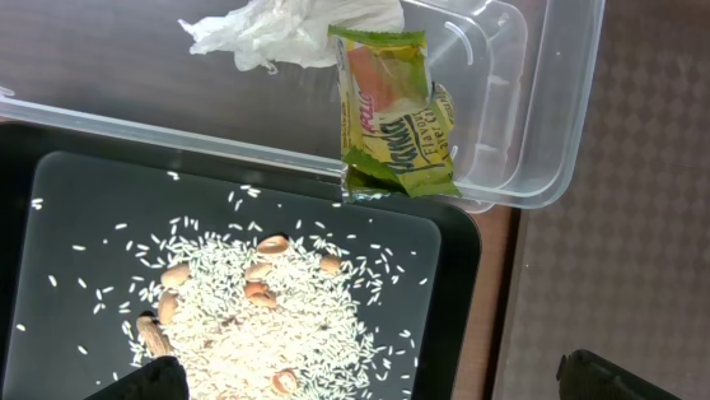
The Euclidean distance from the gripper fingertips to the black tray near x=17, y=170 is 24 centimeters.
